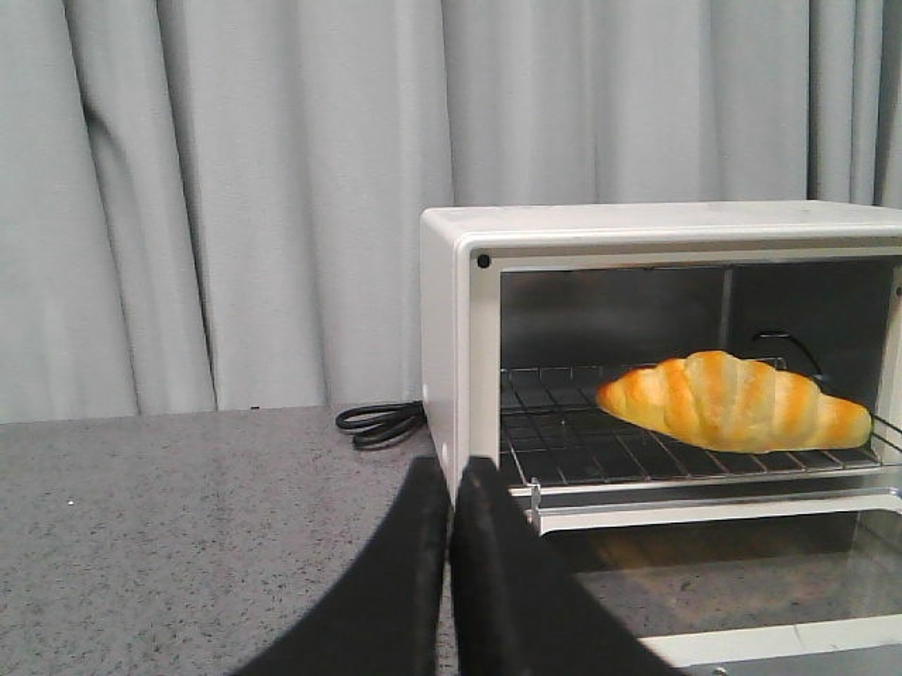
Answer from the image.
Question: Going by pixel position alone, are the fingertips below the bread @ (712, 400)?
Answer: yes

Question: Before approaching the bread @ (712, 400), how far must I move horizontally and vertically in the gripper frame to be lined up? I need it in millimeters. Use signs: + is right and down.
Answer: (+153, +116)

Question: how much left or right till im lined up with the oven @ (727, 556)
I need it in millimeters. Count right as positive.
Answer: +176

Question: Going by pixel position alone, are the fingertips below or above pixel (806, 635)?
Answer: above

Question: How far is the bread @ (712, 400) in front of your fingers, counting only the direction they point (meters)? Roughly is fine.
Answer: 0.26

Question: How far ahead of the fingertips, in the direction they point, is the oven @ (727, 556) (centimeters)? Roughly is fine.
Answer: 26

